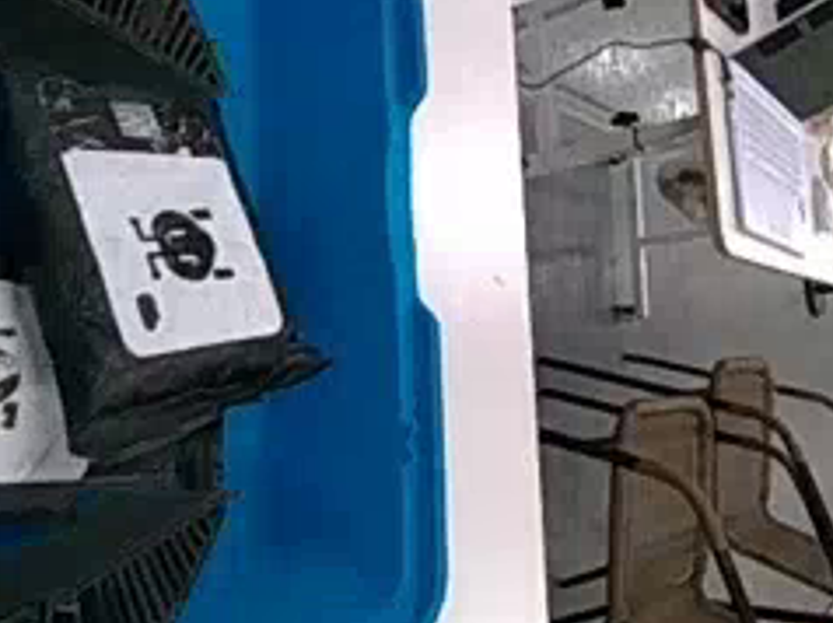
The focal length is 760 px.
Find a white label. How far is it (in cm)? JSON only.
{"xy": [166, 222], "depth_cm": 23.7}
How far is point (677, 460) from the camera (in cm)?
146.0
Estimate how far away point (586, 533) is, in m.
2.07
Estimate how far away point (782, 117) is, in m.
1.23
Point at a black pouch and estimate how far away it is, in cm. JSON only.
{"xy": [169, 337], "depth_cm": 21.9}
